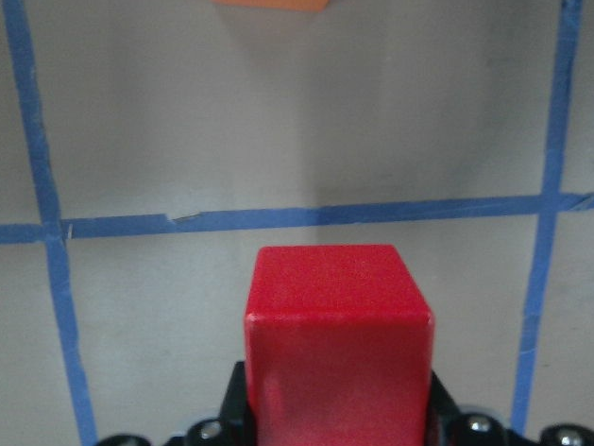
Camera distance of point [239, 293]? approximately 22.6 cm
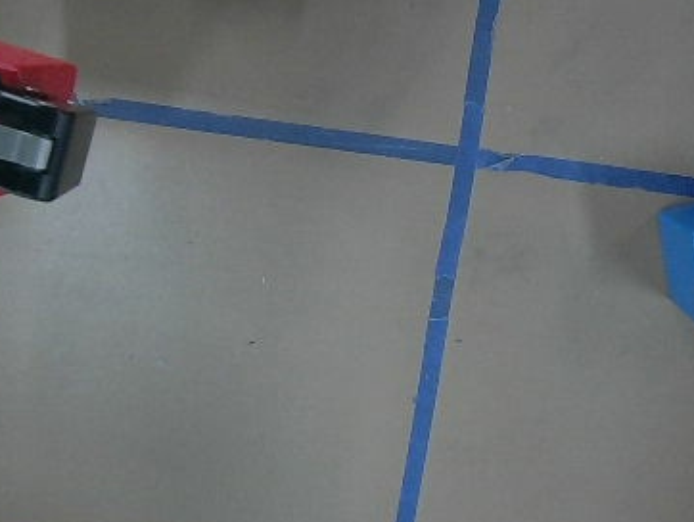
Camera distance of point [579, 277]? approximately 44.9 cm
